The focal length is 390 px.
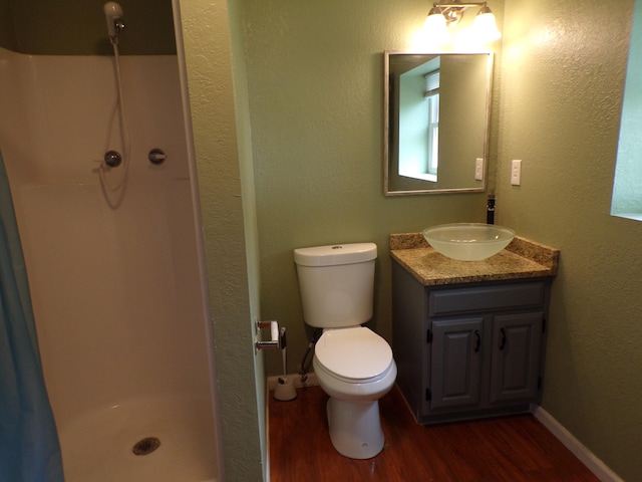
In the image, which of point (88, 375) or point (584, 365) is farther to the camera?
point (88, 375)

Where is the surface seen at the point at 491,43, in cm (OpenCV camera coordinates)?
(88, -102, 200)

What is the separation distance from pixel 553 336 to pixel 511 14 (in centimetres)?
156

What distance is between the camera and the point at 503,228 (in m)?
1.94

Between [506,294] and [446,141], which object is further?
[446,141]

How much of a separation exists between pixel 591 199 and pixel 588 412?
0.87 meters

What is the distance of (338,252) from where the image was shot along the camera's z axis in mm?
1946

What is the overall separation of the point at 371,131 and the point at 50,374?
1952 millimetres

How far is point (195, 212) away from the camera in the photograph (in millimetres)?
1110

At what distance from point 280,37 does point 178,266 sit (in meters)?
1.22

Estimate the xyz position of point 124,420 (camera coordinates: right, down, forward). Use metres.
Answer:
(-0.95, 0.86, 1.87)

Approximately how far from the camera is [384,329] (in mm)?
2242

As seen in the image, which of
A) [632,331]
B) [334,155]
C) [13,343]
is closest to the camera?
[13,343]

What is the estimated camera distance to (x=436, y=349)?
68.9 inches

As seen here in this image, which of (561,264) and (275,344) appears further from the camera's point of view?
(561,264)

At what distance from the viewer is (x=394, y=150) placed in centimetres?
204

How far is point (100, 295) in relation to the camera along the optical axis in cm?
189

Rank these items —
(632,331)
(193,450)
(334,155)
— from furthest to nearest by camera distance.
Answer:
(334,155) → (193,450) → (632,331)

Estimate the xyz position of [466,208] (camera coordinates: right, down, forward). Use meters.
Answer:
(0.82, -0.18, 2.17)

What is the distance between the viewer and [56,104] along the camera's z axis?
1.77 m

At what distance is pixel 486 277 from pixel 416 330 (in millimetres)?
397

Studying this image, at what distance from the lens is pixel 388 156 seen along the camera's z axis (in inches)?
80.5

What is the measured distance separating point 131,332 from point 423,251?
156cm
